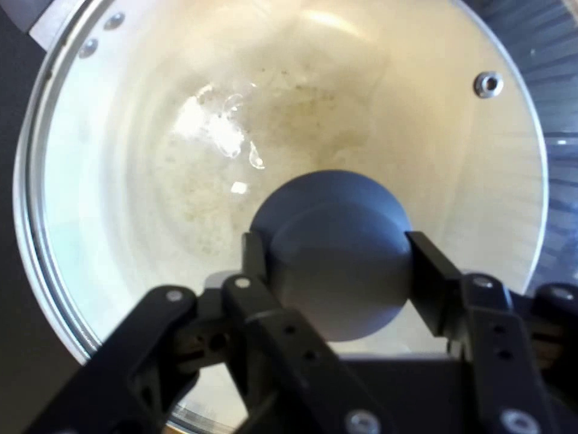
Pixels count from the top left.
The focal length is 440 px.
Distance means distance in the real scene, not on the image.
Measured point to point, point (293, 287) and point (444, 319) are five centimetres apart.
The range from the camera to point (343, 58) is twenty-five centimetres.
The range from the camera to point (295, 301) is fifteen centimetres.
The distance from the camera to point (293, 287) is fifteen centimetres.
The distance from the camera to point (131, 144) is twenty-five centimetres.
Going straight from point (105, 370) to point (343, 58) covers twenty-two centimetres.
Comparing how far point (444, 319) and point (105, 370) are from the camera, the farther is point (444, 319).
